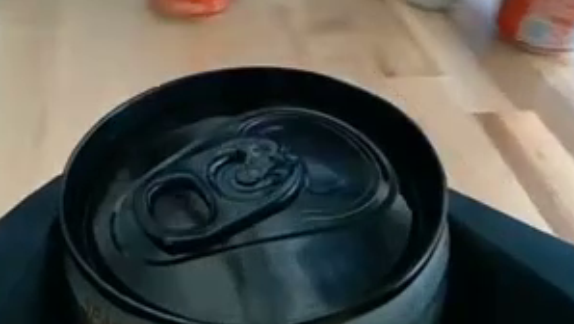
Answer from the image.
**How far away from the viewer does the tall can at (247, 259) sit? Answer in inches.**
around 3.3 inches

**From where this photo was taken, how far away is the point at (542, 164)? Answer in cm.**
around 39.3 centimetres

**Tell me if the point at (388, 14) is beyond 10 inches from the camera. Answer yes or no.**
yes

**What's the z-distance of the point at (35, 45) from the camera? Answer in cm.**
around 40.7 centimetres

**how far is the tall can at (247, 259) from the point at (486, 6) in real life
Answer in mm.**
around 500 millimetres

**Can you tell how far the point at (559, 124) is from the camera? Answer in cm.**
around 42.5 centimetres

